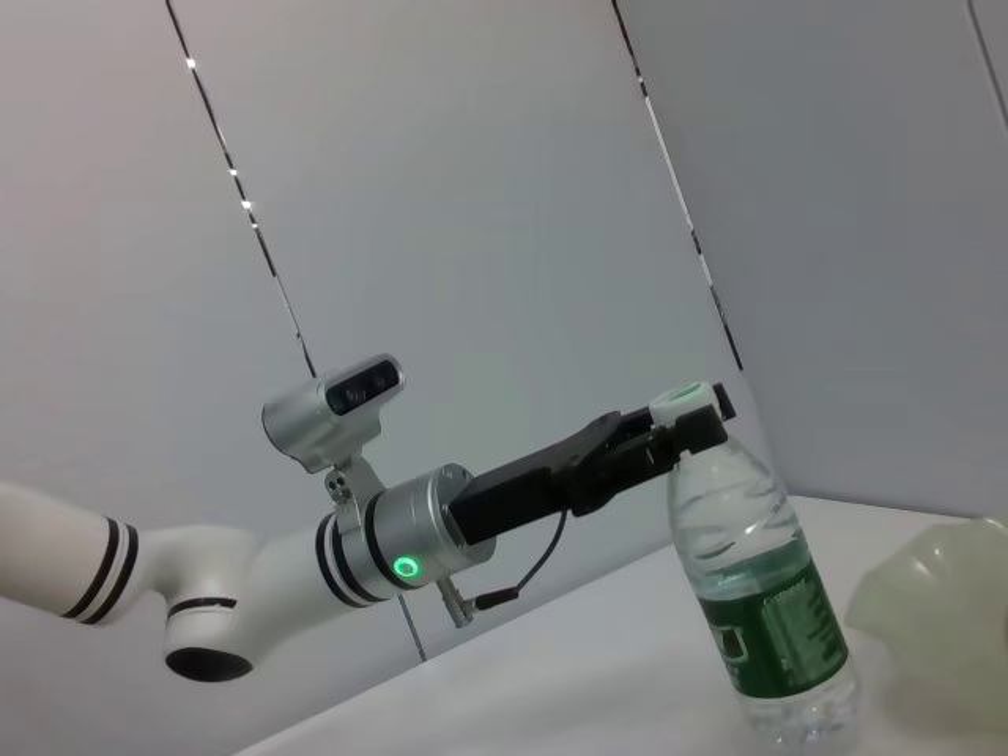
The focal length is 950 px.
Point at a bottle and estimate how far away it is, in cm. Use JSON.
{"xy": [736, 531], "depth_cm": 45.7}
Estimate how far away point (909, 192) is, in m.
0.67
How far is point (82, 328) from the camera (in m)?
0.81
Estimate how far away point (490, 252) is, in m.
0.91
